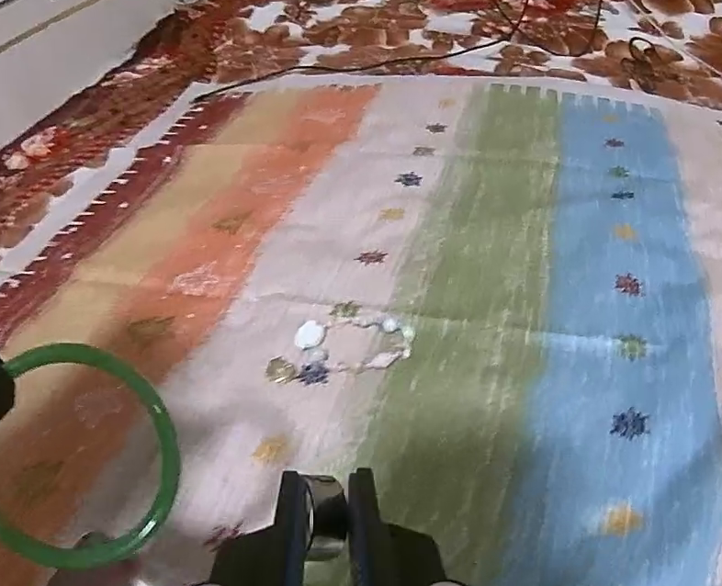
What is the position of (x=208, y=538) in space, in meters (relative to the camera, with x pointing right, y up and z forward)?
(-0.079, -0.126, 0.264)

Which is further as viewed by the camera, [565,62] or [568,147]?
[565,62]

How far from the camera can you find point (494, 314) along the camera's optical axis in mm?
366

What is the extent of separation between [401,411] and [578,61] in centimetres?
62.7

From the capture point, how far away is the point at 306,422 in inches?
12.50

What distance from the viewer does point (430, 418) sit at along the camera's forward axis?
0.31 meters

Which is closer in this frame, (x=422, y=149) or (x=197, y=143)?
(x=422, y=149)

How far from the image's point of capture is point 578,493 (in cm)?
25.9

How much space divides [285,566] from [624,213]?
43.4 cm

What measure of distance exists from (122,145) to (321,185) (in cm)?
34.1

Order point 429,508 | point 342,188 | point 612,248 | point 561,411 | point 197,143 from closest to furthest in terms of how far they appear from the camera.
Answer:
1. point 429,508
2. point 561,411
3. point 612,248
4. point 342,188
5. point 197,143

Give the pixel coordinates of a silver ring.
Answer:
(327,518)

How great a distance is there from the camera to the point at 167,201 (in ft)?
1.81

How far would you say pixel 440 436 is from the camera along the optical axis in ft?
0.98

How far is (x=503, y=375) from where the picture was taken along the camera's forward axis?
1.069 feet

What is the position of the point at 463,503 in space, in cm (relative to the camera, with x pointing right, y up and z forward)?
(5.2, -10.4, 26.5)

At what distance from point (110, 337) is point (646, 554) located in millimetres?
380

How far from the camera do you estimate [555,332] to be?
347mm
